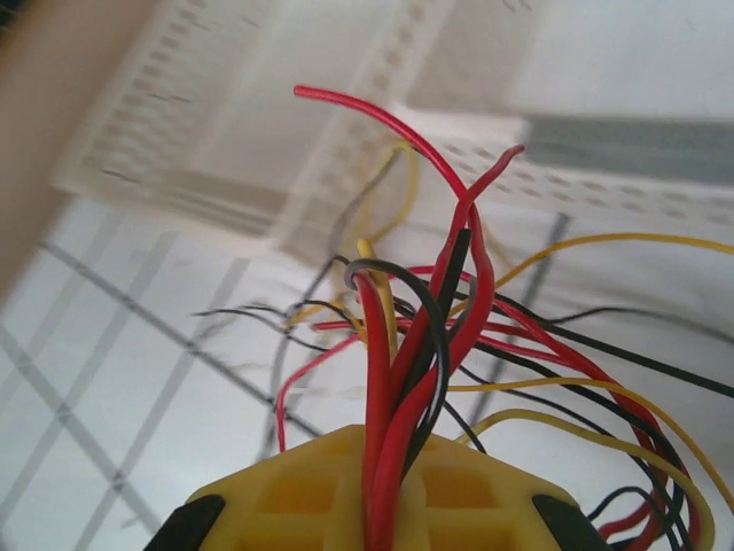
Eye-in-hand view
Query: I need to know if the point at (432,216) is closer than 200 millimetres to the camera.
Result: Nope
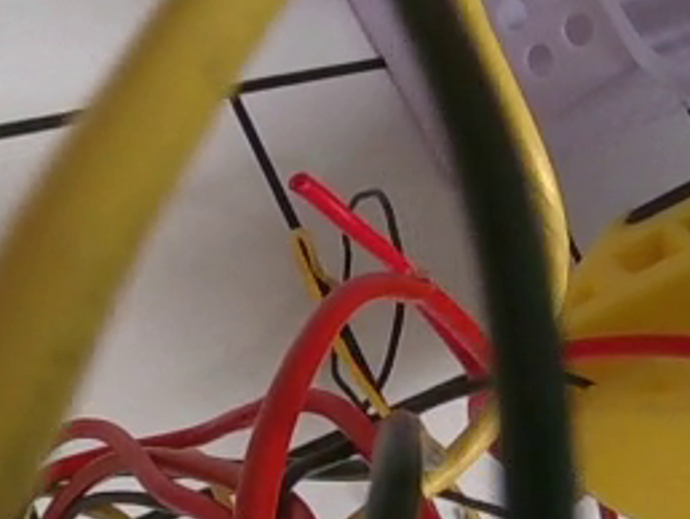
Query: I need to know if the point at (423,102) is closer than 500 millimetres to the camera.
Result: Yep
